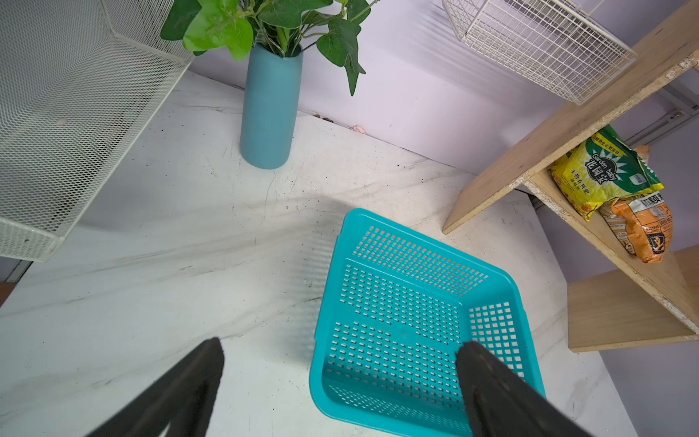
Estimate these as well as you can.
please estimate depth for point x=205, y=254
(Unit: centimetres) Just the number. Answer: 38.1
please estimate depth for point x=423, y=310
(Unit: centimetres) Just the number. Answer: 47.6
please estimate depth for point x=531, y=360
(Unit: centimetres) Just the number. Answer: 37.9
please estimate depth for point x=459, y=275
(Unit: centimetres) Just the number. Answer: 47.1
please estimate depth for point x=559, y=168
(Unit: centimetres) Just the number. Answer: 44.9
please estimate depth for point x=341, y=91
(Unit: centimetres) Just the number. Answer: 58.8
